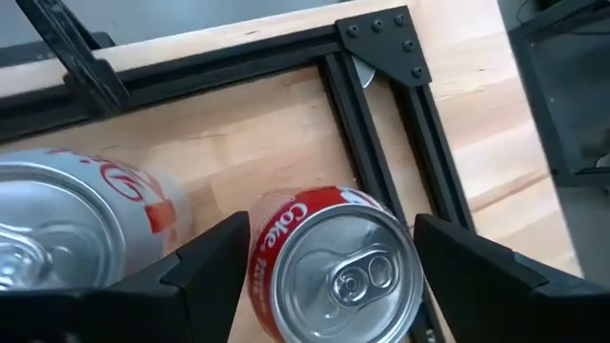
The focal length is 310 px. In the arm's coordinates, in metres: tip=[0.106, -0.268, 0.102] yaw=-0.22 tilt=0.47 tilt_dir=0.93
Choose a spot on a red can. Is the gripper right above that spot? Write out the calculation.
Red can: pixel (339, 272)
Where the gripper would land: (341, 223)
Error right in the image ≈ -0.002 m
Error up in the image ≈ -0.015 m
Image right, in the arm's axes = (cos(yaw), sin(yaw)) = (cos(-0.22), sin(-0.22)) = (0.976, -0.218)
Image up, in the arm's axes = (-sin(yaw), cos(yaw)) = (0.218, 0.976)
Move = error right × image right + error up × image up = -0.002 × (0.976, -0.218) + (-0.015) × (0.218, 0.976) = (-0.005, -0.014) m
New position = tip + move = (0.106, -0.268) + (-0.005, -0.014) = (0.101, -0.282) m
Length of the move = √((-0.005)² + (-0.014)²) = 0.015 m
Lined up (within 0.02 m)? 0.015 < 0.02, so yes
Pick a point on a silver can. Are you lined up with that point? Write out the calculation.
Silver can: pixel (66, 237)
Where the gripper would land: (341, 223)
Error right in the image ≈ -0.081 m
Error up in the image ≈ -0.002 m
Image right, in the arm's axes = (cos(yaw), sin(yaw)) = (cos(-0.22), sin(-0.22)) = (0.976, -0.218)
Image up, in the arm's axes = (-sin(yaw), cos(yaw)) = (0.218, 0.976)
Move = error right × image right + error up × image up = -0.081 × (0.976, -0.218) + (-0.002) × (0.218, 0.976) = (-0.079, 0.016) m
New position = tip + move = (0.106, -0.268) + (-0.079, 0.016) = (0.027, -0.252) m
Length of the move = √((-0.079)² + 0.016²) = 0.081 m
Lined up (within 0.02 m)? 0.081 ≥ 0.02, so no
